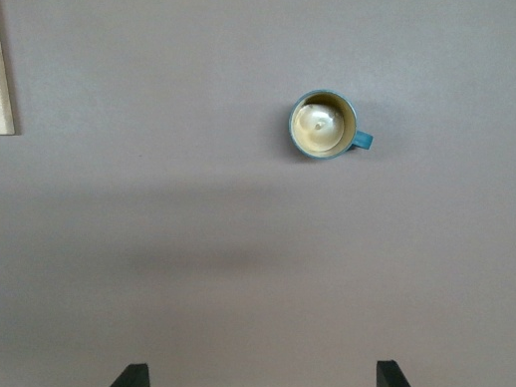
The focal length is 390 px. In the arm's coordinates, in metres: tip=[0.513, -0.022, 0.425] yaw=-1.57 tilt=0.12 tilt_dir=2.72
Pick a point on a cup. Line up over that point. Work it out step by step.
Cup: at (322, 125)
Going straight down, the gripper lands at: (294, 202)
Offset right in the image: about 0.040 m
Offset up in the image: about 0.113 m
Image right, in the arm's axes = (cos(yaw), sin(yaw)) = (cos(-1.57), sin(-1.57)) = (0.001, -1.000)
Image up, in the arm's axes = (-sin(yaw), cos(yaw)) = (1.000, 0.001)
Move = offset right * image right + offset up * image up = 0.040 * (0.001, -1.000) + 0.113 * (1.000, 0.001) = (0.113, -0.040) m
Target = tip + move = (0.513, -0.022) + (0.113, -0.040) = (0.626, -0.062) m
Length of the move = sqrt(0.113^2 + (-0.040)^2) = 0.120 m
Lined up before the move (within 0.02 m)? 0.120 >= 0.02, so no
